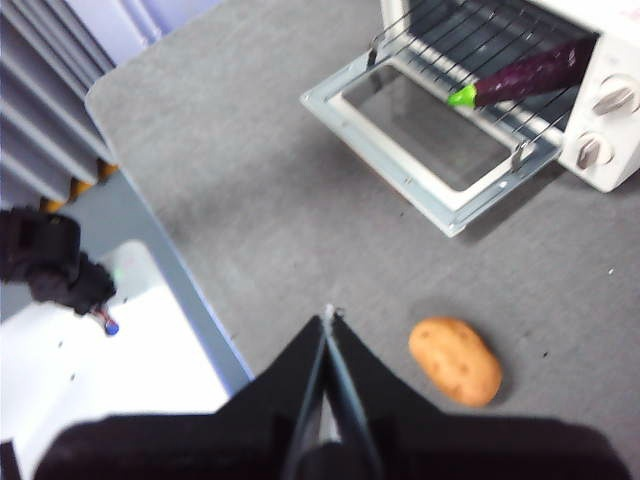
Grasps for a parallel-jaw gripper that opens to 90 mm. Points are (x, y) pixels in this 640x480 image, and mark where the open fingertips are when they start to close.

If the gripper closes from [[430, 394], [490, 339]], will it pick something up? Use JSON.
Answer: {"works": true}

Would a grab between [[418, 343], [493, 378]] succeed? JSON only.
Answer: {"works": false, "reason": "too_narrow"}

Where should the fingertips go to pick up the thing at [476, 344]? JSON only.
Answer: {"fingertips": [[421, 385], [488, 336]]}

